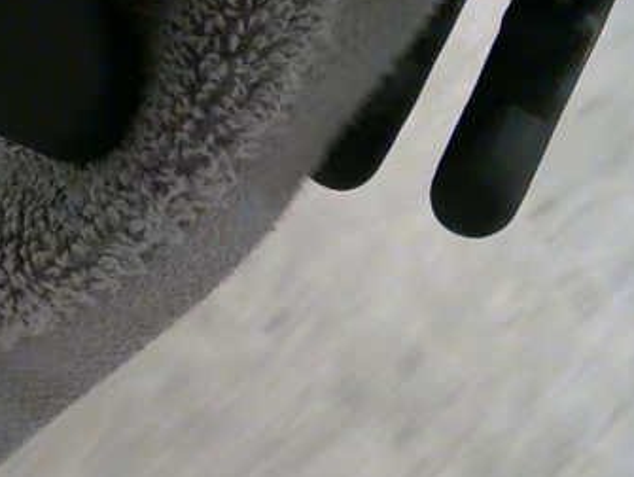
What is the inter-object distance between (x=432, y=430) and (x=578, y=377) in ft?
0.461

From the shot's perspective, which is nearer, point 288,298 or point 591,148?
point 288,298

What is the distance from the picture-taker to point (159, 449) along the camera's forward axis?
476mm

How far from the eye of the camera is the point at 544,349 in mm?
612

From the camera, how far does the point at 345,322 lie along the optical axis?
553mm

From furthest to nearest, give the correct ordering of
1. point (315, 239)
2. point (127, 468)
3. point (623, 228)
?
1. point (623, 228)
2. point (315, 239)
3. point (127, 468)

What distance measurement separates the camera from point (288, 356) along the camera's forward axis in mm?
529

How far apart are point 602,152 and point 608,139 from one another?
1.7cm

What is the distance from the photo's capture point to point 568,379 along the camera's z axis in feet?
2.011

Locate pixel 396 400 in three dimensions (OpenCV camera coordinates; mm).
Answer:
(56, 117, 552)

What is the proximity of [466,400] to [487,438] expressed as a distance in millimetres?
31

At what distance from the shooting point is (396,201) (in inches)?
23.55

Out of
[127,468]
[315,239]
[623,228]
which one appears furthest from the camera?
[623,228]

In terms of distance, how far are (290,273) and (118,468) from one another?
0.179m

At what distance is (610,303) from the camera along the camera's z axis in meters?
0.650

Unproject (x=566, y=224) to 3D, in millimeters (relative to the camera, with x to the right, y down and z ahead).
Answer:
(210, -13, 656)

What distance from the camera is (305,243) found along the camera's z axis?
55.7 cm

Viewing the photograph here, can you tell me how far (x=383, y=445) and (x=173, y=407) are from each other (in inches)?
6.04

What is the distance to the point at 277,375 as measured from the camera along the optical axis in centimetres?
52.2

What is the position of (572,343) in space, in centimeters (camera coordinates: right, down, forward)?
(20.4, 8.4, 62.4)

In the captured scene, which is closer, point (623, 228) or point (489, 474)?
point (489, 474)

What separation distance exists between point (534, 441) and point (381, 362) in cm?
13.6

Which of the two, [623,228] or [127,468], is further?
[623,228]
